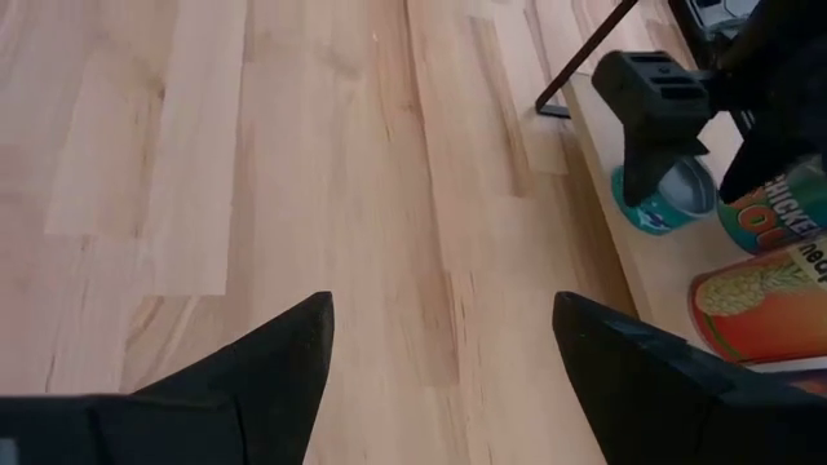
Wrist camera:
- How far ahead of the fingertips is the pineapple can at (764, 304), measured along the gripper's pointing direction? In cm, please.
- 12.3 cm
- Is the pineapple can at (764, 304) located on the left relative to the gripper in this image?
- no
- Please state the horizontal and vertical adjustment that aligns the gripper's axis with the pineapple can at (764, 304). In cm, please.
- right by 20.1 cm and down by 7.0 cm
